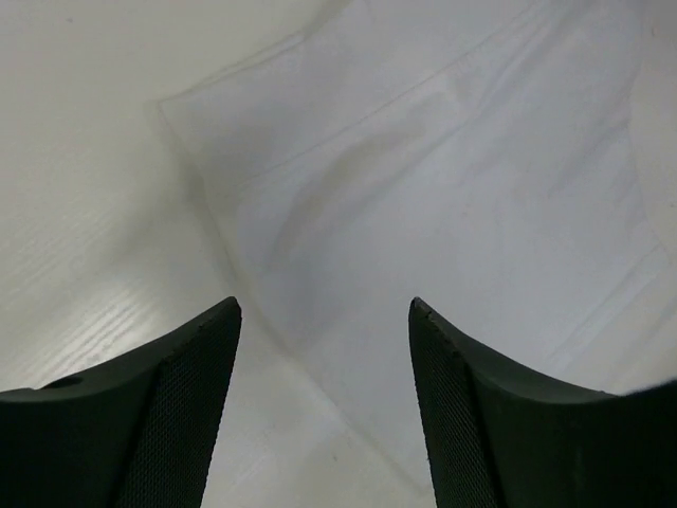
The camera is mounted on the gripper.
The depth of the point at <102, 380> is 7.6 centimetres.
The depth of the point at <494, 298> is 33.3 centimetres.
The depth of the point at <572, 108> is 34.6 centimetres.
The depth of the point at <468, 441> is 7.9 centimetres.
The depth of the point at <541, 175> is 33.9 centimetres.
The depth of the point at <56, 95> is 22.8 centimetres.
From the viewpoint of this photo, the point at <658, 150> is 38.3 centimetres away.
